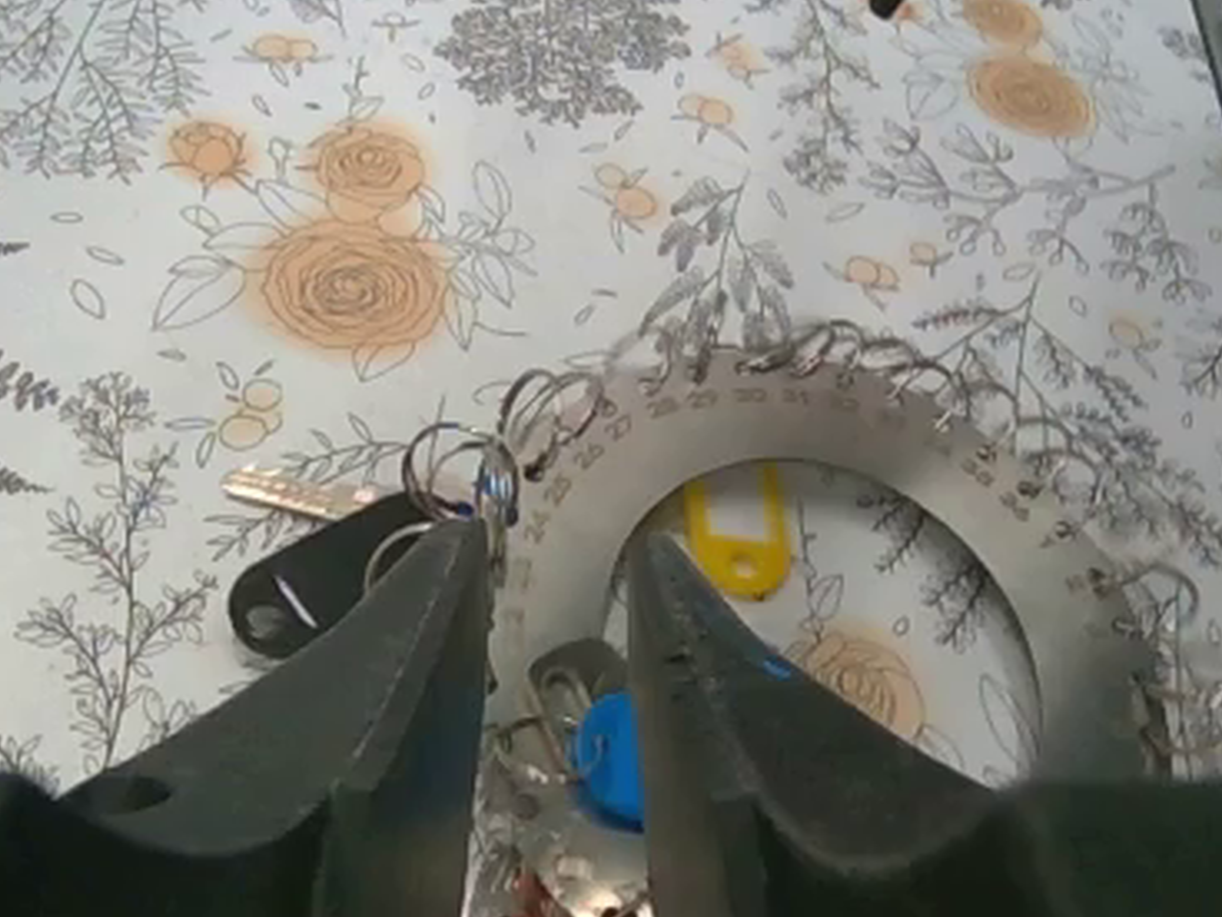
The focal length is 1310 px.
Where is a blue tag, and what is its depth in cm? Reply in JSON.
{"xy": [602, 739], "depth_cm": 23.0}
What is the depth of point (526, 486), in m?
0.27
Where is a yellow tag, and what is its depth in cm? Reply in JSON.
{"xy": [748, 569], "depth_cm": 26.5}
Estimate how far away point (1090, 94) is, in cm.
39.8
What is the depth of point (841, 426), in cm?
28.3
